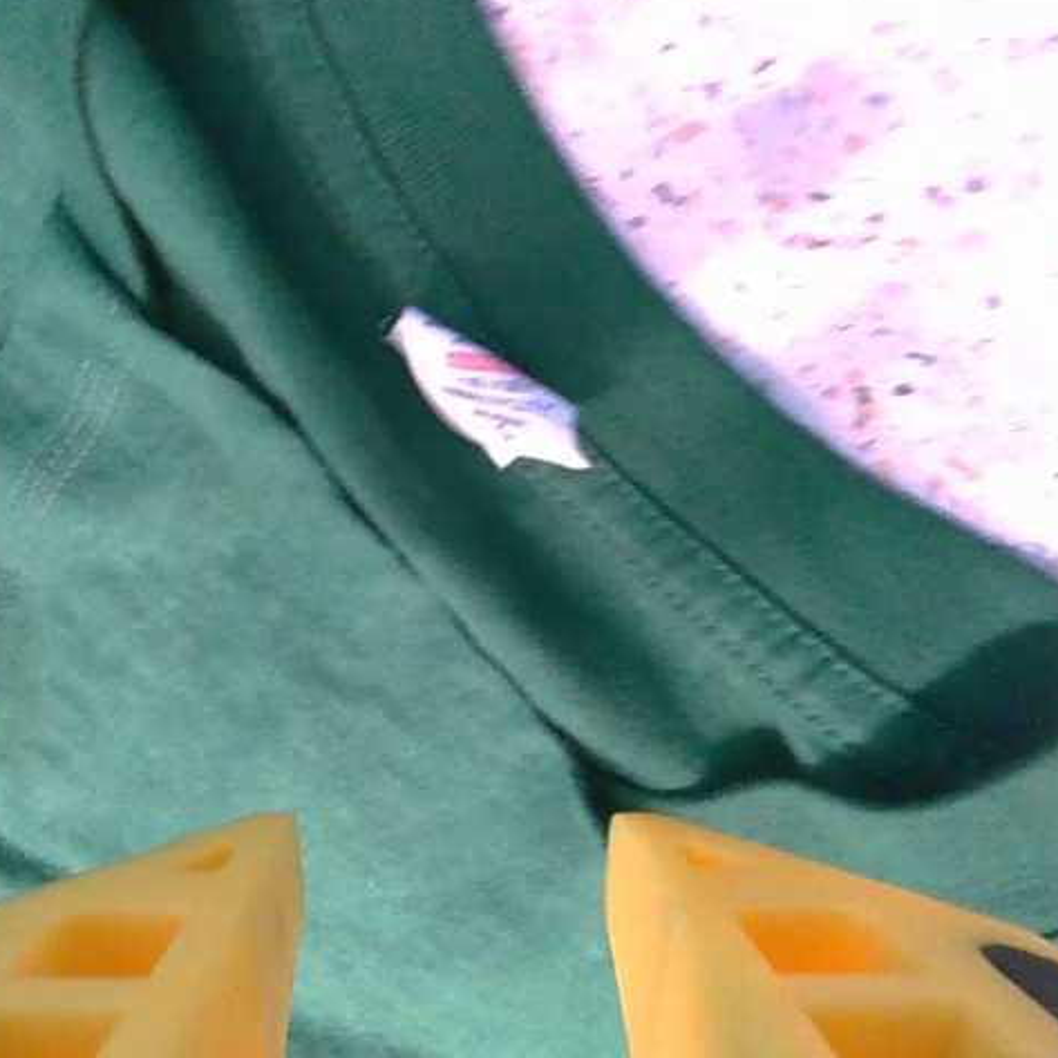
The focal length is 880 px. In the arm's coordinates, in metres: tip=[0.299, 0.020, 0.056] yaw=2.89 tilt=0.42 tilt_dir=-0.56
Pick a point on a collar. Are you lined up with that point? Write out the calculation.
Collar: at (705, 589)
Spot straight below the gripper: (558, 685)
Offset right in the picture ≈ 0.019 m
Offset up in the picture ≈ 0.016 m
Picture right, in the arm's axes = (cos(yaw), sin(yaw)) = (cos(2.89), sin(2.89)) = (-0.969, 0.249)
Picture up, in the arm's axes = (-sin(yaw), cos(yaw)) = (-0.249, -0.969)
Move = offset right * picture right + offset up * picture up = 0.019 * (-0.969, 0.249) + 0.016 * (-0.249, -0.969) = (-0.022, -0.011) m
Target = tip + move = (0.299, 0.020) + (-0.022, -0.011) = (0.277, 0.009) m
Distance to move = sqrt((-0.022)^2 + (-0.011)^2) = 0.025 m
Lined up (within 0.02 m)? 0.025 >= 0.02, so no
